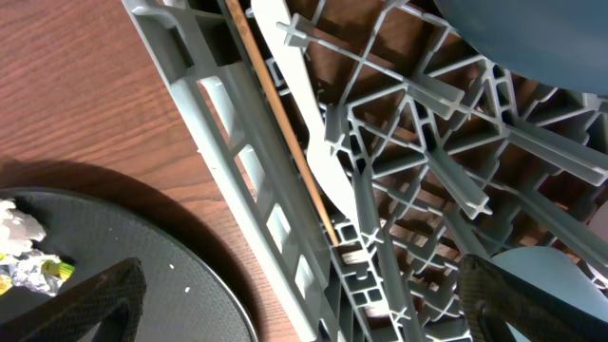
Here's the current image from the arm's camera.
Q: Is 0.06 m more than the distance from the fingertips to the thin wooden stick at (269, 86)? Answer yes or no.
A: No
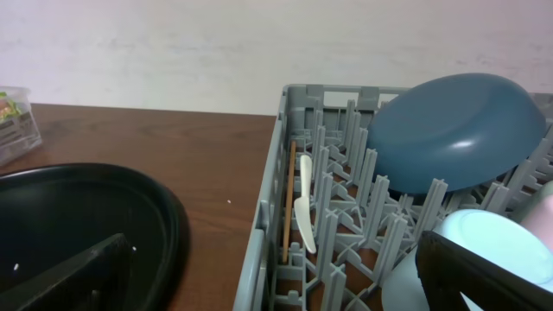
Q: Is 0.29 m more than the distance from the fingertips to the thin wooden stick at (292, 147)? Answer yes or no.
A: No
